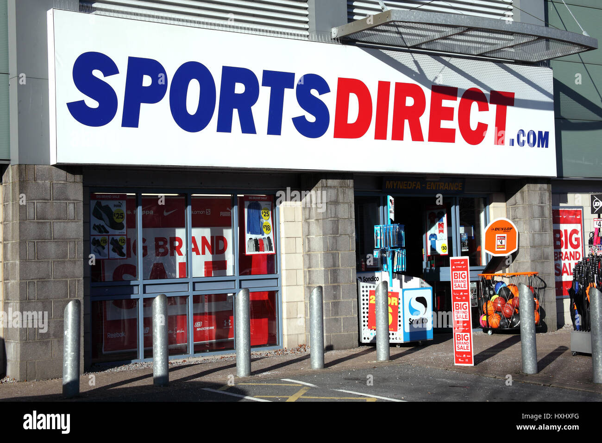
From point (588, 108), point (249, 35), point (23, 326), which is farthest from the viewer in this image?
point (588, 108)

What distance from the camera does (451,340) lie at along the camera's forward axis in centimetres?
1327

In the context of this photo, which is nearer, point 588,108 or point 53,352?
point 53,352

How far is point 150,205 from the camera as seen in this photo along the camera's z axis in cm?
1159

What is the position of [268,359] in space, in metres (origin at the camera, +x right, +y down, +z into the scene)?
(-0.55, 2.33, 11.48)

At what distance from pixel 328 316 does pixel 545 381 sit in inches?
171

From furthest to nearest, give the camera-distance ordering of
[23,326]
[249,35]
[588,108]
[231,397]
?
[588,108]
[249,35]
[23,326]
[231,397]

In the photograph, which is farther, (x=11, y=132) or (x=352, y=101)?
(x=352, y=101)

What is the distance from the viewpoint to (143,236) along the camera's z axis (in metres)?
11.5

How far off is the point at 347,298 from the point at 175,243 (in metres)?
3.30

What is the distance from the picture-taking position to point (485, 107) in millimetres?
14242

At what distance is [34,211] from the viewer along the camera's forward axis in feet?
32.7

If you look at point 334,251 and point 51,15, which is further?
point 334,251

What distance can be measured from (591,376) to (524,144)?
6.74 metres

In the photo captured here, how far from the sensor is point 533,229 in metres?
15.1

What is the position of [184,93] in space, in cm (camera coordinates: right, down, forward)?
(-187, -206, 1098)

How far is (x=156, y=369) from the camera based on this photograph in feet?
30.0

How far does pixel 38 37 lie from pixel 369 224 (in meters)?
6.99

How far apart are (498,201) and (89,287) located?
924cm

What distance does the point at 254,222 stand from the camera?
12539mm

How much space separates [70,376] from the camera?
830 cm

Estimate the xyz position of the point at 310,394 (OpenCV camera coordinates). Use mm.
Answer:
(116, 2117, 8352)

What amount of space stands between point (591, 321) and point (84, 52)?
26.3 feet
